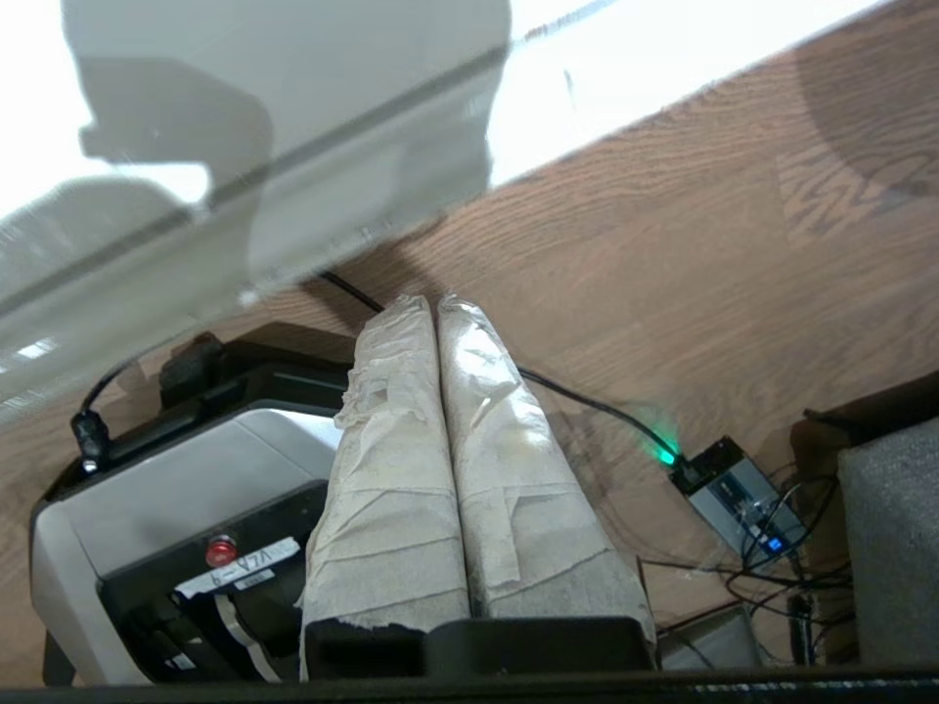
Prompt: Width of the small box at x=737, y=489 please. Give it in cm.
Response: about 10.2 cm

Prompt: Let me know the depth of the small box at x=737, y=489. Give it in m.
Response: about 0.866 m

